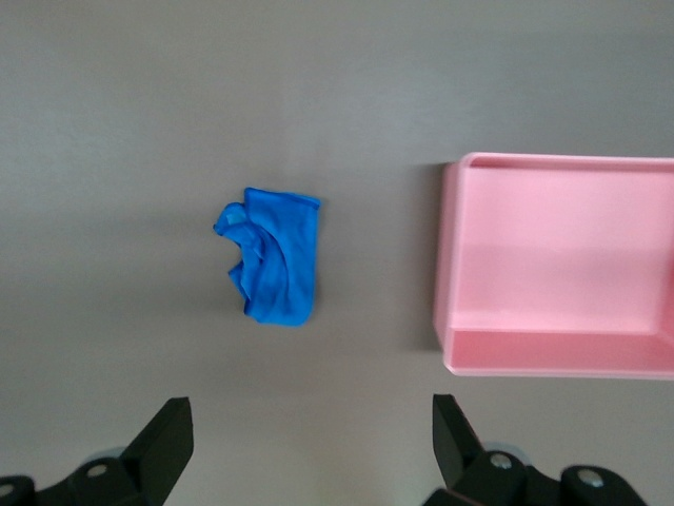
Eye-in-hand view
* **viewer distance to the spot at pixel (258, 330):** 548 mm
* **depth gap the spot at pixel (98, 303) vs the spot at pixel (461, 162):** 124 mm
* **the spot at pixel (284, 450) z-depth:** 588 mm
